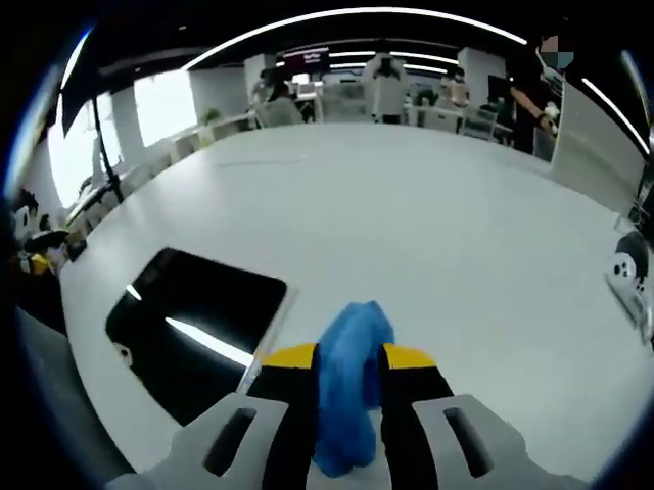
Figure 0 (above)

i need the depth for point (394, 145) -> about 55.4 centimeters
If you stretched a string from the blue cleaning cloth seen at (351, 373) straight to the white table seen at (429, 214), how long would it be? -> about 23.3 centimeters
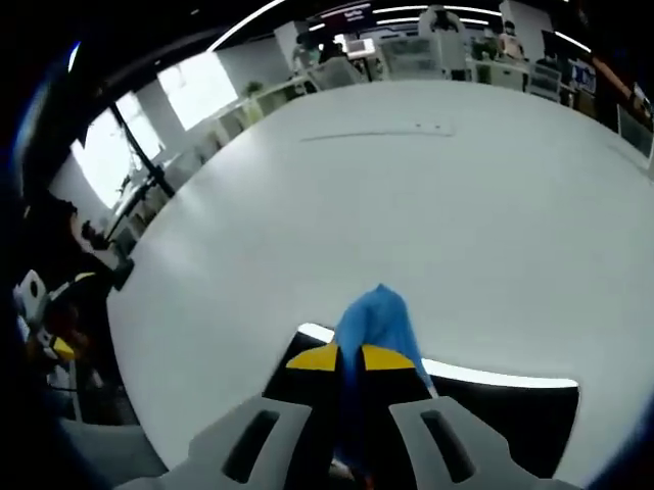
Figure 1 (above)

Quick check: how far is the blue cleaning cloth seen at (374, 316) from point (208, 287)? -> about 20.1 centimeters
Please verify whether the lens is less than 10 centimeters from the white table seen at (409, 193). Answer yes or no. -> no
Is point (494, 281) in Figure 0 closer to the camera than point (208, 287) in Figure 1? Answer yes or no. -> yes
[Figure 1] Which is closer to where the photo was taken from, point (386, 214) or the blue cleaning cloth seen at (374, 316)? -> the blue cleaning cloth seen at (374, 316)
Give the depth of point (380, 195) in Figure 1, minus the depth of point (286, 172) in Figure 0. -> -18.6 centimeters
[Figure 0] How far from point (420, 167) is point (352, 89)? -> about 154.2 centimeters
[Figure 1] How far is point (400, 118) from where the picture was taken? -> about 36.6 centimeters
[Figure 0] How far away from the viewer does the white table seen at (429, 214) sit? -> about 27.2 centimeters
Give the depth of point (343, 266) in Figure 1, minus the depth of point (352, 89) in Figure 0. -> -123.9 centimeters
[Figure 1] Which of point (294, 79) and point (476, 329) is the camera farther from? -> point (294, 79)
